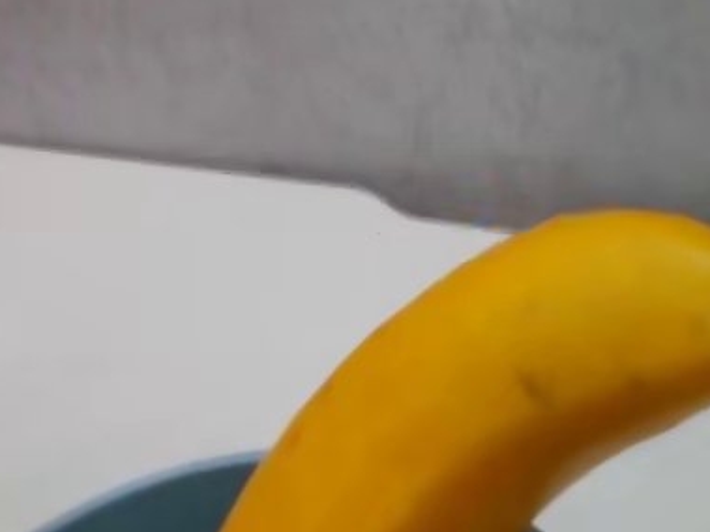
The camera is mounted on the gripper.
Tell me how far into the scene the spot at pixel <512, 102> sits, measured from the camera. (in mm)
About 602 mm
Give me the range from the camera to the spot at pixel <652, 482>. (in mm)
About 434 mm
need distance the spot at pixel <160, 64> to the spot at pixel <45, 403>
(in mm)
About 256 mm
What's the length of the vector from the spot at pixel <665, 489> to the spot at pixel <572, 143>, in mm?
About 226 mm
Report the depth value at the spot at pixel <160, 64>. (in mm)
About 709 mm
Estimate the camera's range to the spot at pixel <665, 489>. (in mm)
About 429 mm
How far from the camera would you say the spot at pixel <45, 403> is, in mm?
About 538 mm
